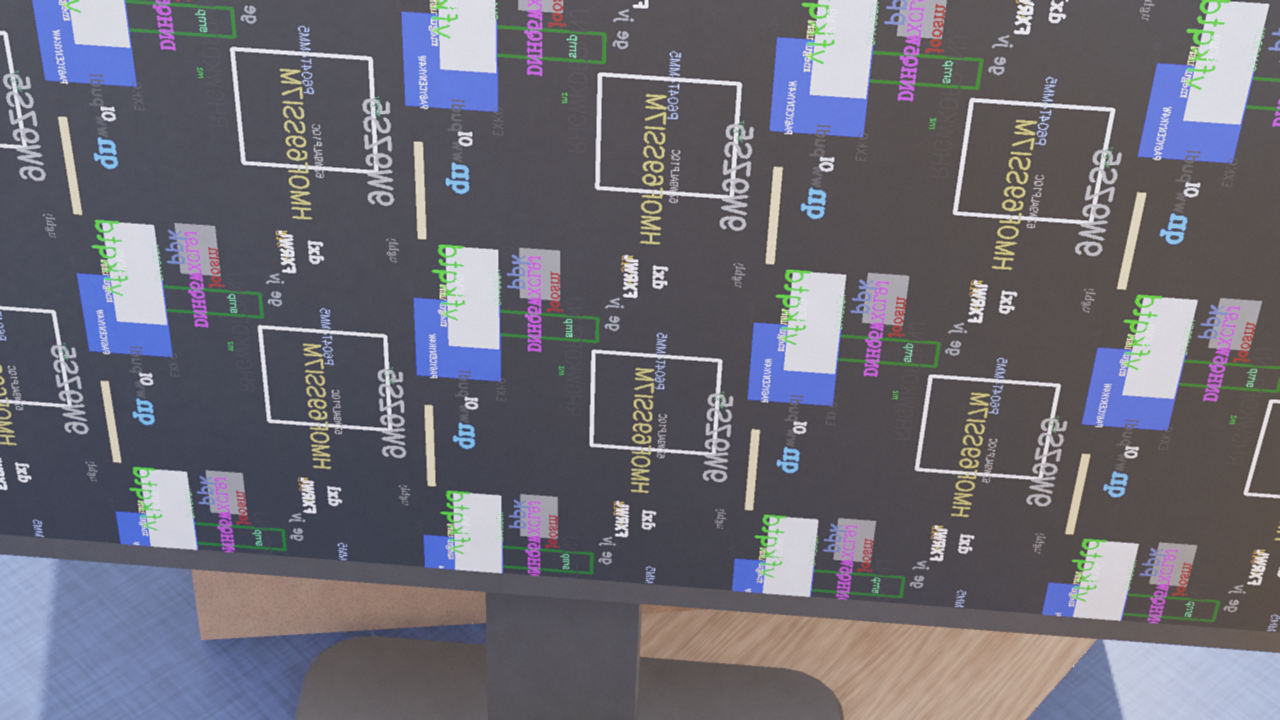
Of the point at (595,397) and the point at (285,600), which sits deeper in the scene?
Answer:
the point at (285,600)
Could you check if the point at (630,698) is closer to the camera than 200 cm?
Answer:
yes
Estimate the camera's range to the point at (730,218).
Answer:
roughly 72.9 cm
